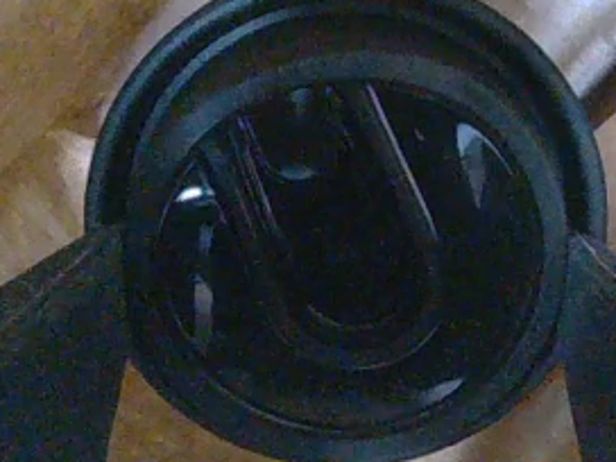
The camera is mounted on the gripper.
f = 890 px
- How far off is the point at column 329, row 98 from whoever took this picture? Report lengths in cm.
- Roughly 13.1 cm
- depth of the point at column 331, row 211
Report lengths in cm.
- Roughly 13.9 cm
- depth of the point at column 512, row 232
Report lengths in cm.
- Roughly 13.5 cm
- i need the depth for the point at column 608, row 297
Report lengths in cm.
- Roughly 11.5 cm
